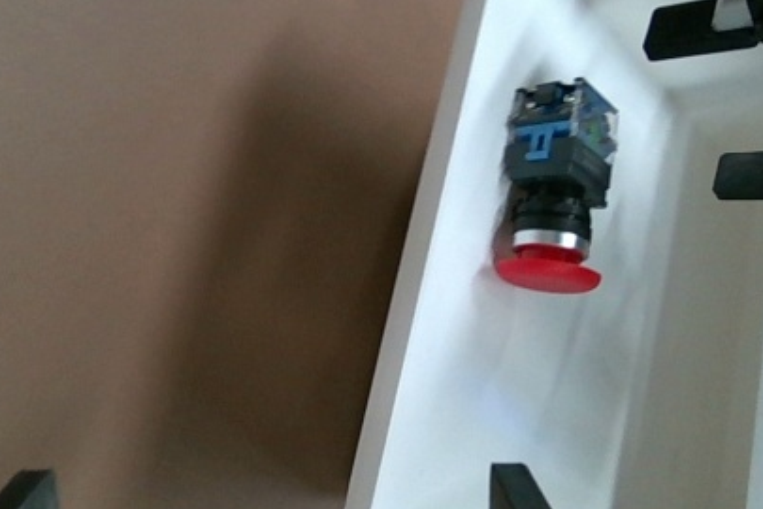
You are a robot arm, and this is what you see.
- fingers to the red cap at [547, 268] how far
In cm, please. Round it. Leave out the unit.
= 16
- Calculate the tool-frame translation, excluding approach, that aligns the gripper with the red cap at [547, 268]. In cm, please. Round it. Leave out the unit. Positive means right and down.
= [10, -3]
